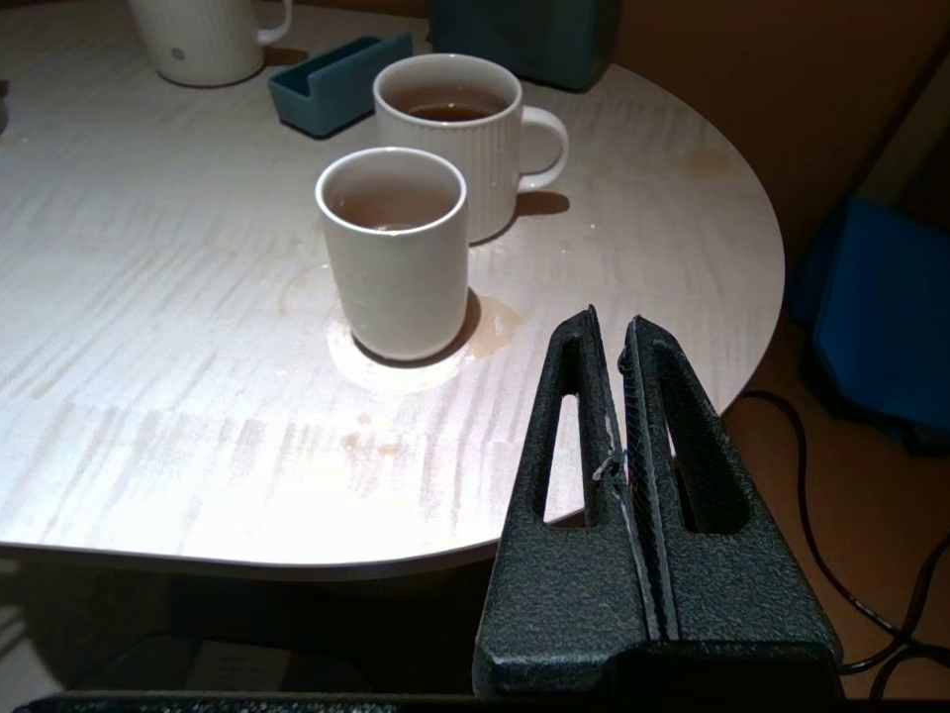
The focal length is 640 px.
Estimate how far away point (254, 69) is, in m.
0.576
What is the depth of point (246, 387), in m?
0.355
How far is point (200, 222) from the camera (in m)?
0.442
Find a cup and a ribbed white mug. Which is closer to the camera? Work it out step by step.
Cup: pixel (389, 189), depth ≈ 34.5 cm
Ribbed white mug: pixel (204, 38), depth ≈ 51.9 cm
Compare the depths: 34.5 < 51.9
Closer to the camera: cup
